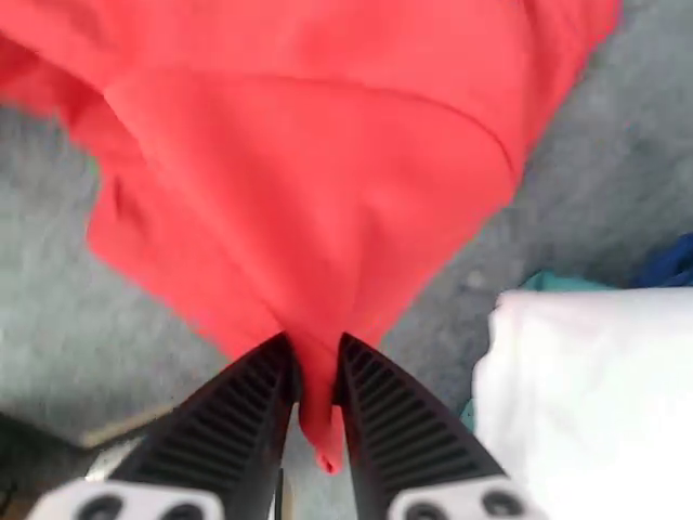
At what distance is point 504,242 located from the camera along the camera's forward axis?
0.23 m

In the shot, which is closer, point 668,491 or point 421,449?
point 421,449

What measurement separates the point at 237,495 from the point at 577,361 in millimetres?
145

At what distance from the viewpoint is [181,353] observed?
9.77 inches

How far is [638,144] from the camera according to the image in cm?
21.7

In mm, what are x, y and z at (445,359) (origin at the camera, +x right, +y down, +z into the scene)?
(46, 51, 254)

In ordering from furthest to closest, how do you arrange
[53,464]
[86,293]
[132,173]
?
[53,464] > [86,293] > [132,173]

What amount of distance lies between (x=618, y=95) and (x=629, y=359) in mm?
111

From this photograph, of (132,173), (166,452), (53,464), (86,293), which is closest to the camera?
(166,452)

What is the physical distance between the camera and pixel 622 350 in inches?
7.13

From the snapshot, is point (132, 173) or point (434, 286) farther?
point (434, 286)

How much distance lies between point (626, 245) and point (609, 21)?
0.10m

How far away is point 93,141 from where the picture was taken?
20.6 cm

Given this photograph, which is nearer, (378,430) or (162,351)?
(378,430)

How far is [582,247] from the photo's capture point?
9.17 inches

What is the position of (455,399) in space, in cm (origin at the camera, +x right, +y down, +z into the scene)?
(5.3, 7.5, 26.3)

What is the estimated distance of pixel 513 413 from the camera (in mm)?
192

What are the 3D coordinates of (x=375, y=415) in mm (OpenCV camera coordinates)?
(4, 31, 99)

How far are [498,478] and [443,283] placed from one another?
0.16 metres

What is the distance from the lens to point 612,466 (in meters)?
0.19

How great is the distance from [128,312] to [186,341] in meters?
0.03

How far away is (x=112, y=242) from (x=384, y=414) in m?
0.17

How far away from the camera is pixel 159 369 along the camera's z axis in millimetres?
251
